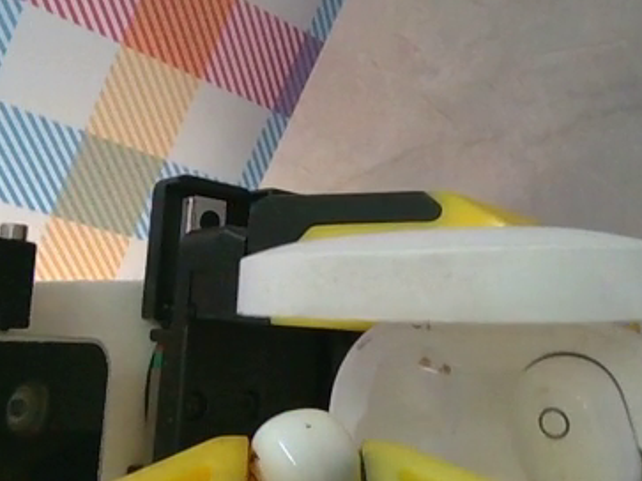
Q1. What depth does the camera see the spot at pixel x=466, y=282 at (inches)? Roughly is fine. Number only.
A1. 3

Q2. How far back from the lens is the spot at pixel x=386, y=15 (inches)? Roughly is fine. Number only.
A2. 23

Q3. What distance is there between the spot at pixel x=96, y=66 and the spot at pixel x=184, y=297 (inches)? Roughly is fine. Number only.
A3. 21

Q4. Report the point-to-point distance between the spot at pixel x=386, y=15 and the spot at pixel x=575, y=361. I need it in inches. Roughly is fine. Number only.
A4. 21

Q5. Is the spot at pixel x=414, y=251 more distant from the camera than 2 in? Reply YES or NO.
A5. YES

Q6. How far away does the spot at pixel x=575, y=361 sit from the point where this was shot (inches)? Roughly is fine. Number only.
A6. 4

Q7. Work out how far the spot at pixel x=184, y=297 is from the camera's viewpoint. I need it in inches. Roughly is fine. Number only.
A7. 6

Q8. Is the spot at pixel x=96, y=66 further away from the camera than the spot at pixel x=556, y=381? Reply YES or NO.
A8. YES

